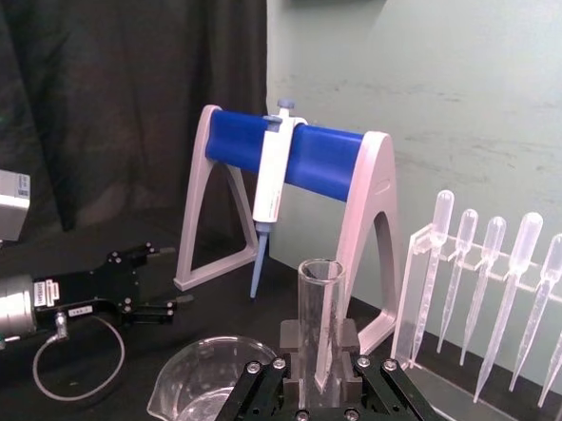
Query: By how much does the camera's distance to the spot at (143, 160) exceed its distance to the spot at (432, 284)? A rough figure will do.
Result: Around 49 cm, I think.
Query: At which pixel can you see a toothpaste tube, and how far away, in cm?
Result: I don't see the toothpaste tube anywhere in the frame.
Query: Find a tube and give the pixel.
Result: (321, 310)
